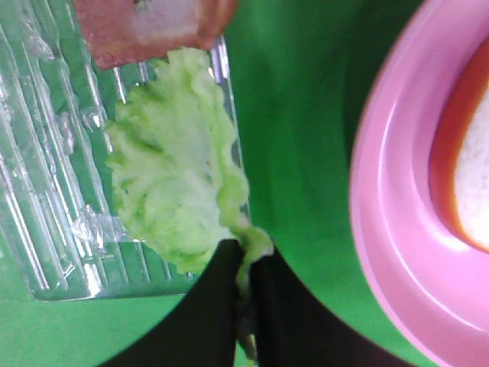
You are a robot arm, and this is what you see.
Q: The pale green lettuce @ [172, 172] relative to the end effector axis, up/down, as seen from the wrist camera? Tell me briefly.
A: Just 1.7 centimeters up.
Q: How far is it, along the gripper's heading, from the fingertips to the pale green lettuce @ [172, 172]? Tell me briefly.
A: 3.9 centimeters along the approach axis.
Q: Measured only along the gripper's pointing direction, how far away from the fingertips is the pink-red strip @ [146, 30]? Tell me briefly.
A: Around 5.3 centimeters forward.
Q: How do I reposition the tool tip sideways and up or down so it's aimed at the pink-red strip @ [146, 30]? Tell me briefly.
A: Shift 3.6 centimeters to the left and 7.0 centimeters up.
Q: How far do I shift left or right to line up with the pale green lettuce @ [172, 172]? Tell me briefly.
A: Close to 2.8 centimeters to the left.
